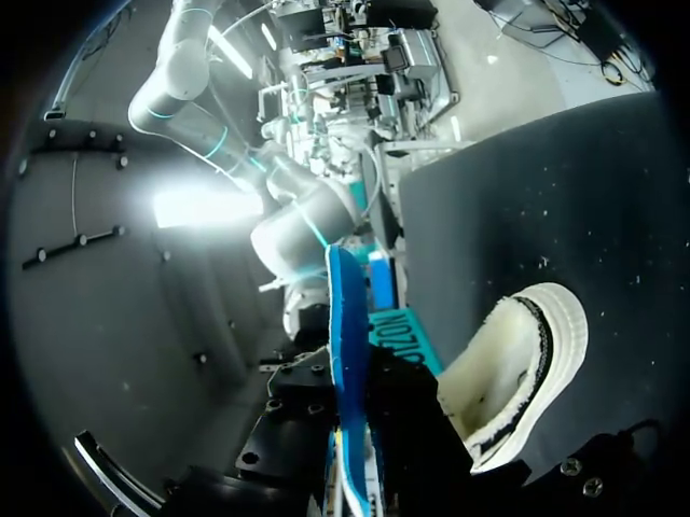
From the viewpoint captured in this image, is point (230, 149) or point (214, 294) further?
point (214, 294)

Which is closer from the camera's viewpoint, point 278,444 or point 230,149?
point 278,444

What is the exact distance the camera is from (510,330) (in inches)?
4.52

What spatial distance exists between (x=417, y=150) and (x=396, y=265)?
75.1 cm

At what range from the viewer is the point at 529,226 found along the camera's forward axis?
141 mm

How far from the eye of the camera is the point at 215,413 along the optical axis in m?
2.386

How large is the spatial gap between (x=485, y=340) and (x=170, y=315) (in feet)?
9.979

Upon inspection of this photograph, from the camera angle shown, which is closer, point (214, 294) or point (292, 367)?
point (292, 367)

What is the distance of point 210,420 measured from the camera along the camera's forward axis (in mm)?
2239

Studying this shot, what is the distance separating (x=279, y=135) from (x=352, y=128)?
3.005 m

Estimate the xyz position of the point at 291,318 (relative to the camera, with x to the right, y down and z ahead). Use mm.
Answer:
(-82, 73, 299)

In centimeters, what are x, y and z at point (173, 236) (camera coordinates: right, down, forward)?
(-223.6, -35.4, 220.3)

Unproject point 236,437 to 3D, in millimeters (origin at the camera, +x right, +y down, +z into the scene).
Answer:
(-1639, 2478, 2241)

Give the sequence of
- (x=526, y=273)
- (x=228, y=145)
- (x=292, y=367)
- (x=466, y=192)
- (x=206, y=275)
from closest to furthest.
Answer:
(x=292, y=367)
(x=526, y=273)
(x=466, y=192)
(x=228, y=145)
(x=206, y=275)

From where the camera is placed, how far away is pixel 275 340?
4.254 m

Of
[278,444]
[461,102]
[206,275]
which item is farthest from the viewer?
[206,275]

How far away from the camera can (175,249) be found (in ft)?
7.360

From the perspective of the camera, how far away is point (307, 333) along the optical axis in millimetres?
250

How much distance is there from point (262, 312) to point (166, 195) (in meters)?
3.395

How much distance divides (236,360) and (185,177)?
116.43 inches

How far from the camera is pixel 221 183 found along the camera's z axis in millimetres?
3055

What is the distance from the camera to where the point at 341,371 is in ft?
0.268

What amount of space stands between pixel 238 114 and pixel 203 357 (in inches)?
178.50
